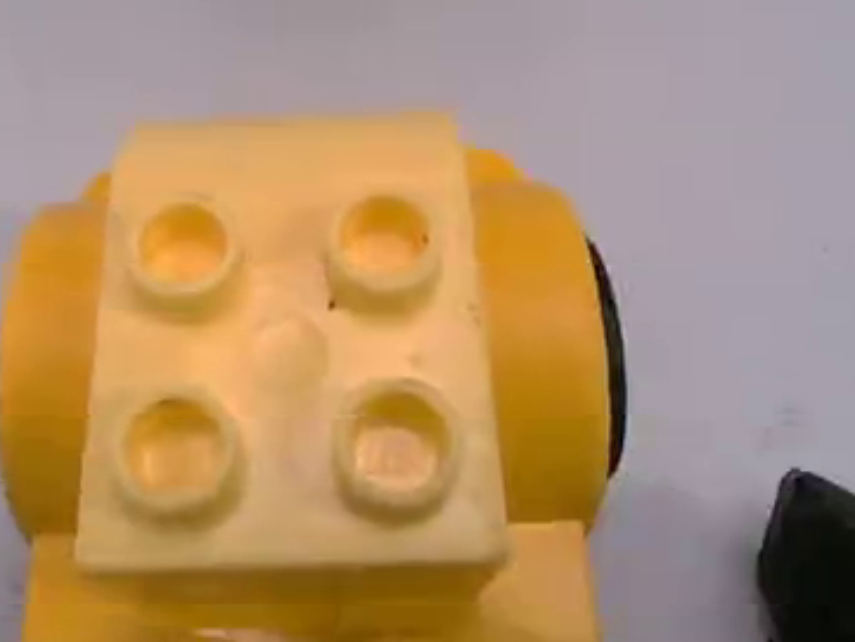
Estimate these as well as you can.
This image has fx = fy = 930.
- Is the pale yellow studded block seen at column 290, row 356 less than 18 millimetres from the gripper's fingertips? Return a boolean.
- false
